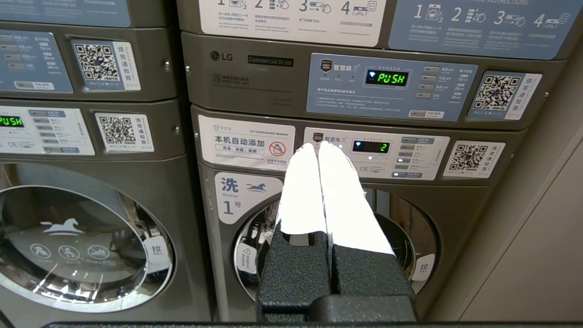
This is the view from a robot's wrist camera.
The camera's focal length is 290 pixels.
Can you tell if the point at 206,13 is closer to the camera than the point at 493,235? Yes.
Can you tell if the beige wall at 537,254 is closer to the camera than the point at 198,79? No.
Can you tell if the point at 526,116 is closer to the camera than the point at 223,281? Yes.
